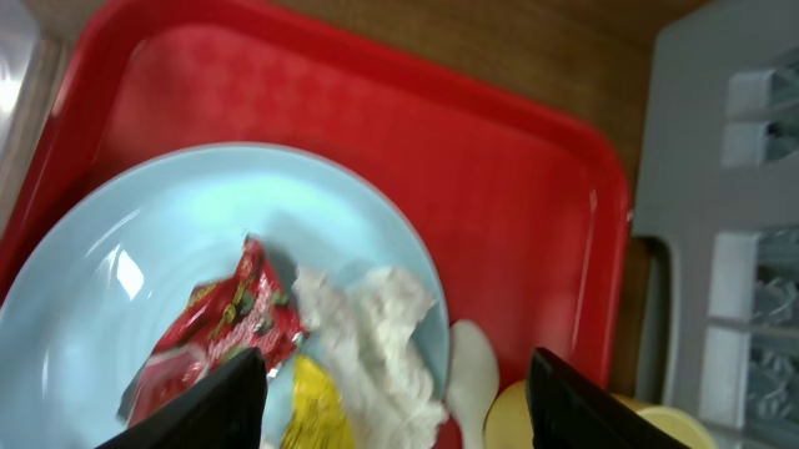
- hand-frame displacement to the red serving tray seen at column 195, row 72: left: 0.102m / up: 0.053m / forward: 0.144m
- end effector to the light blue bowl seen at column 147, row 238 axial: 0.092m
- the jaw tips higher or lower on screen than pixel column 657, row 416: higher
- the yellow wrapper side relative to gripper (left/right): left
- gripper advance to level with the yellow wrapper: 0.055m
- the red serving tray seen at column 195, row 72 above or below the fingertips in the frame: above
